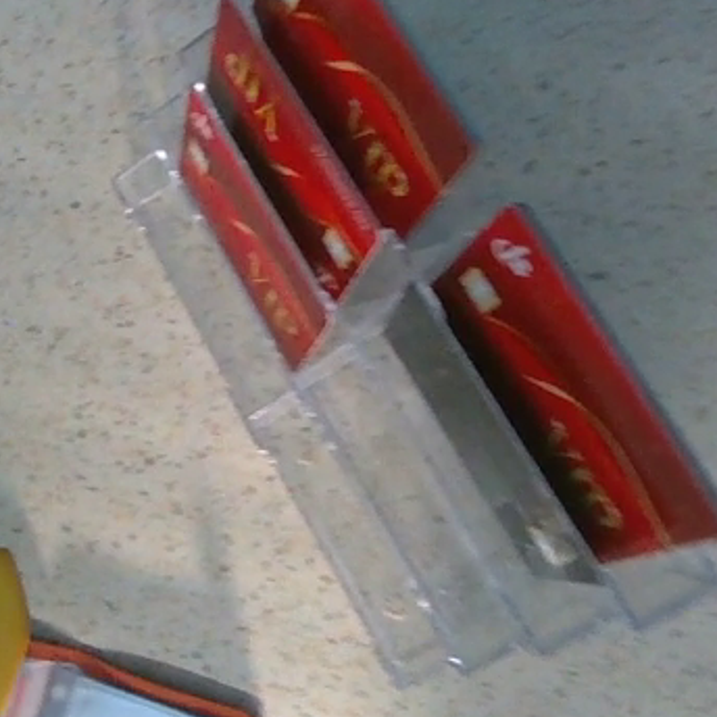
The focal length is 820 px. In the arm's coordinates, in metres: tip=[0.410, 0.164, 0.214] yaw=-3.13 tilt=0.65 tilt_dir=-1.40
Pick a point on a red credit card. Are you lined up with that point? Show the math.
Red credit card: pixel (372, 94)
Where the gripper would land if it went straight down: (465, 485)
Offset right in the image ~ -0.017 m
Offset up in the image ~ 0.104 m
Image right, in the arm's axes = (cos(yaw), sin(yaw)) = (cos(-3.13), sin(-3.13)) = (-1.000, -0.012)
Image up, in the arm's axes = (-sin(yaw), cos(yaw)) = (0.012, -1.000)
Move = offset right * image right + offset up * image up = -0.017 * (-1.000, -0.012) + 0.104 * (0.012, -1.000) = (0.018, -0.104) m
New position = tip + move = (0.410, 0.164) + (0.018, -0.104) = (0.428, 0.060) m
Distance to move = sqrt(0.018**2 + (-0.104)**2) = 0.106 m
Lined up (within 0.02 m)? 0.106 >= 0.02, so no
